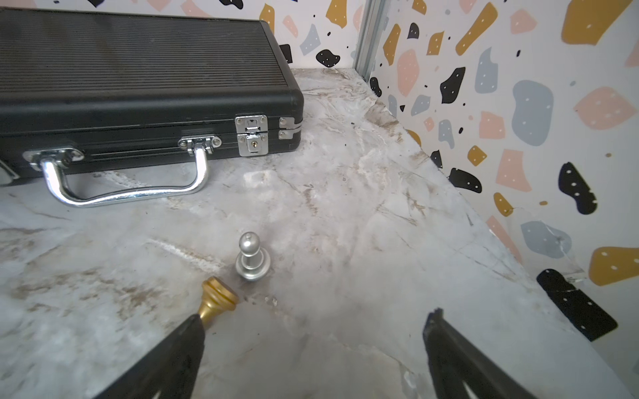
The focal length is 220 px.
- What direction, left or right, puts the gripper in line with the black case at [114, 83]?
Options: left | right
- left
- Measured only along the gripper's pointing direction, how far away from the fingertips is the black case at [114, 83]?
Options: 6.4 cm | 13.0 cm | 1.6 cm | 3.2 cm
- 13.0 cm
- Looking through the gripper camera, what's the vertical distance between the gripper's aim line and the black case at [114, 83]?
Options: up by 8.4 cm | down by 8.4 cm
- up by 8.4 cm
